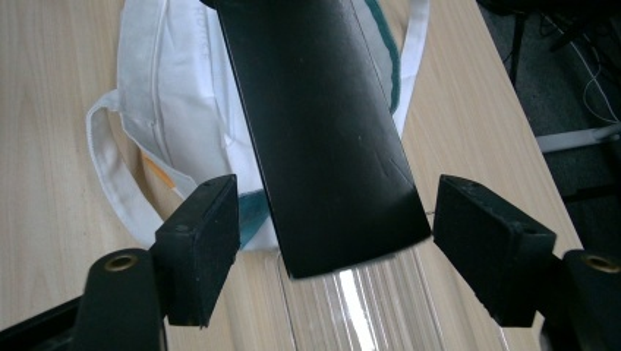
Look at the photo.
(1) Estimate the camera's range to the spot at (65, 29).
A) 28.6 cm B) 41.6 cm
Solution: A) 28.6 cm
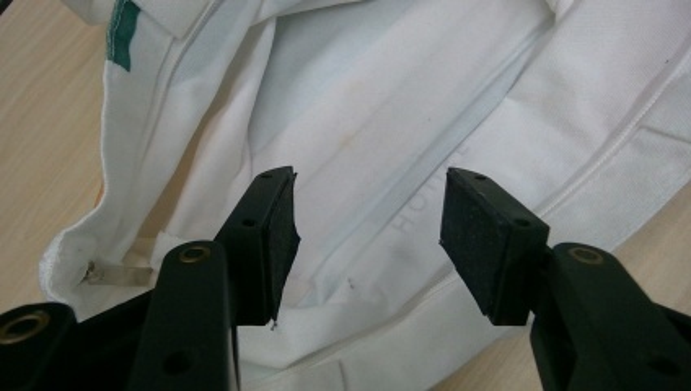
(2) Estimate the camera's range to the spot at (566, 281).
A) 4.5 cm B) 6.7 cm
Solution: B) 6.7 cm
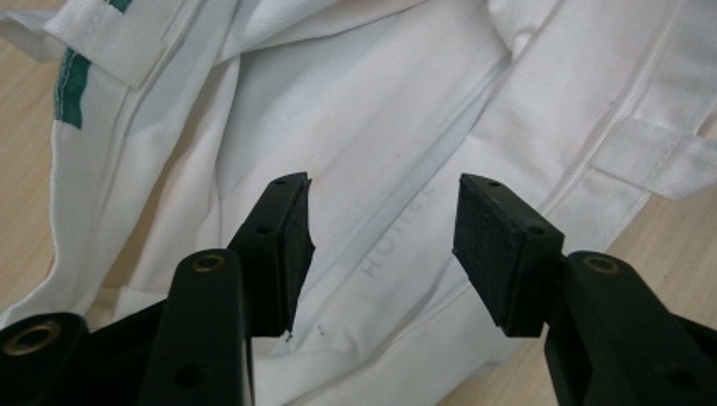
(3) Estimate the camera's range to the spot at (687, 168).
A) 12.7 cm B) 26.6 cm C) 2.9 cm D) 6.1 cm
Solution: A) 12.7 cm
